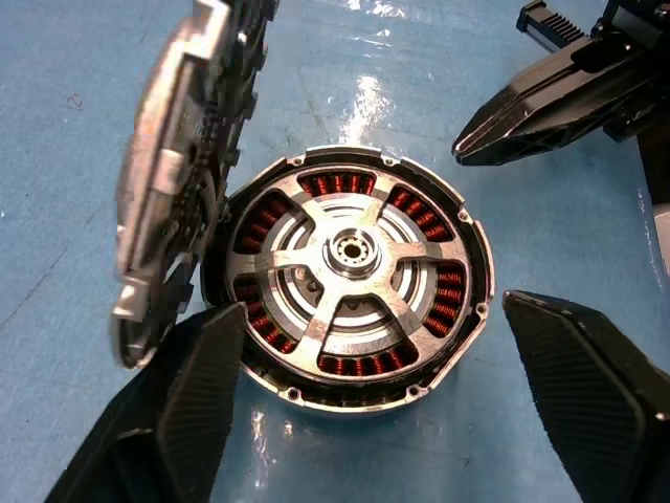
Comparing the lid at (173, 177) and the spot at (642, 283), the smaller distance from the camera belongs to the lid at (173, 177).
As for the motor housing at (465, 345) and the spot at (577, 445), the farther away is the motor housing at (465, 345).
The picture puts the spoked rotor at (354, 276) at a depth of 13.0 centimeters.
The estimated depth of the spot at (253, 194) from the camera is 14.4 centimeters.
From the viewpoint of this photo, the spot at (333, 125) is 21.0 centimeters away.
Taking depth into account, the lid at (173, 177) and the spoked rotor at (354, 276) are 7.3 centimeters apart.
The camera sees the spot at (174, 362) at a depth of 7.0 centimeters.
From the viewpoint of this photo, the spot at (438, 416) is 15.1 centimeters away.
